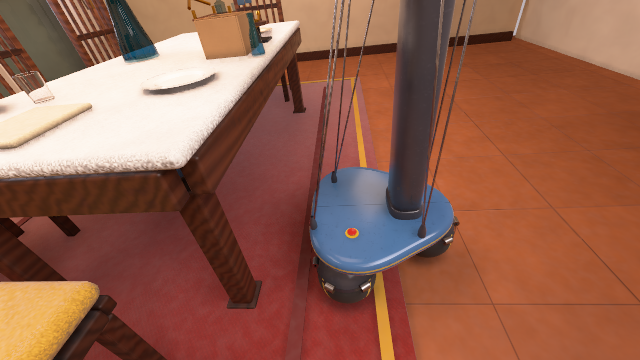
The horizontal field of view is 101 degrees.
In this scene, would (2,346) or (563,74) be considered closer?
(2,346)

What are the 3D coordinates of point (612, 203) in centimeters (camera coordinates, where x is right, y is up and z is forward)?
(139.9, -11.2, 126.9)

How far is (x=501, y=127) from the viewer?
193.9 cm

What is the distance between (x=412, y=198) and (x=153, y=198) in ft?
2.50

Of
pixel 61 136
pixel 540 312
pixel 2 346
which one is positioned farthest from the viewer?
pixel 540 312

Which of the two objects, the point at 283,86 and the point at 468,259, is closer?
the point at 468,259

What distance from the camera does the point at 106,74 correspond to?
1.24 m

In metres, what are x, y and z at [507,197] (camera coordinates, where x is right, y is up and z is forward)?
(0.970, -0.091, 1.373)

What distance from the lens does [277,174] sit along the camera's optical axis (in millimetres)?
1728

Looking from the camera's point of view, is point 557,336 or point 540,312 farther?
point 540,312

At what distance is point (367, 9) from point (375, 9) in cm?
11.4

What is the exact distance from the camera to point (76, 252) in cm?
135.9

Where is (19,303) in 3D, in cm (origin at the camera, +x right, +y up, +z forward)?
(-63.4, -26.1, 56.0)

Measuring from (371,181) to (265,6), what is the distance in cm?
237.6

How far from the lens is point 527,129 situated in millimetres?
1880

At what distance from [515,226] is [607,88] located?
2.13 m

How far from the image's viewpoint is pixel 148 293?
44.21 inches

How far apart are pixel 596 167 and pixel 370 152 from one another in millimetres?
1253

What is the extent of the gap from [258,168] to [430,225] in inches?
47.89

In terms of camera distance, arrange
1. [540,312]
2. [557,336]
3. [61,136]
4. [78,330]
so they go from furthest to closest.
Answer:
[540,312] > [557,336] > [61,136] > [78,330]

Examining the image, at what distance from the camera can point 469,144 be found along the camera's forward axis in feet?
5.92

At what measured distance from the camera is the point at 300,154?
1899 millimetres

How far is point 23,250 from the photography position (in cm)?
101.3
